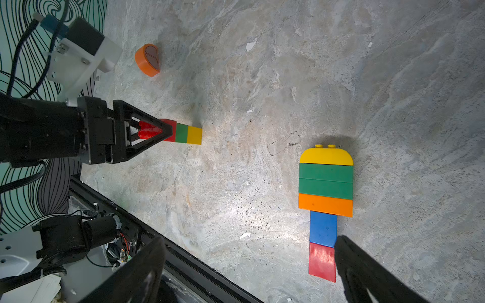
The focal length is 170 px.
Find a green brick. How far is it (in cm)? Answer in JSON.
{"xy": [317, 172], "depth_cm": 22.5}
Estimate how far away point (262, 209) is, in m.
0.29
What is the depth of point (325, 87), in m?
0.26
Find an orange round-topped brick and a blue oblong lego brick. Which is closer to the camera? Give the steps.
Orange round-topped brick: pixel (147, 59), depth ≈ 39.7 cm
Blue oblong lego brick: pixel (322, 221), depth ≈ 21.9 cm
Depths: 21.9 < 39.7
Answer: blue oblong lego brick
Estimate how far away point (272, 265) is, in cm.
27.6
